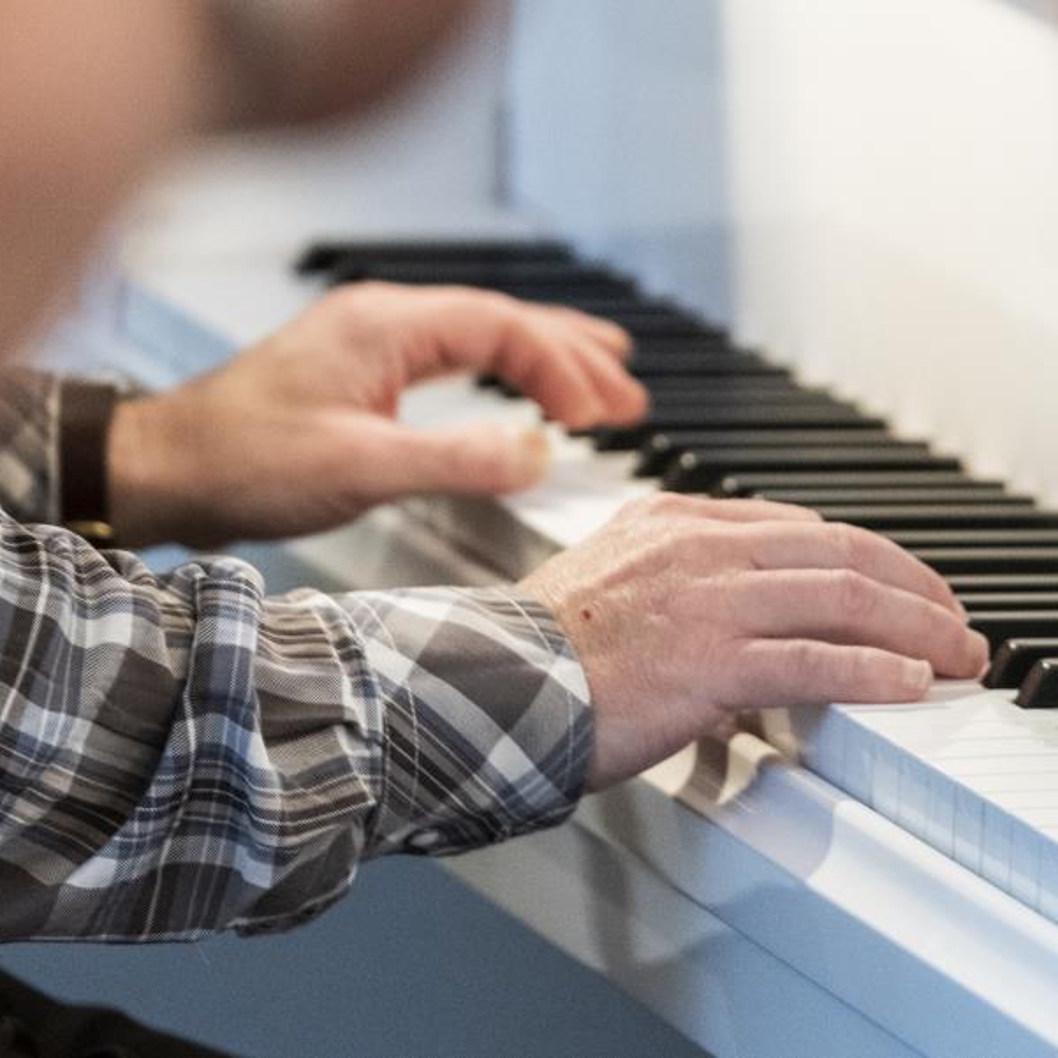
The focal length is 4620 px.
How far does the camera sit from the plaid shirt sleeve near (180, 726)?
Approx. 1.387 m.
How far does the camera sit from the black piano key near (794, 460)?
Approx. 1.650 m.
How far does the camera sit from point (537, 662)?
Approx. 1.418 m.
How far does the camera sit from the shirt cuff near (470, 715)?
Approx. 1.418 m.
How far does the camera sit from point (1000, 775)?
Approx. 1.325 m.
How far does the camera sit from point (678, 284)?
Approx. 1.922 m.
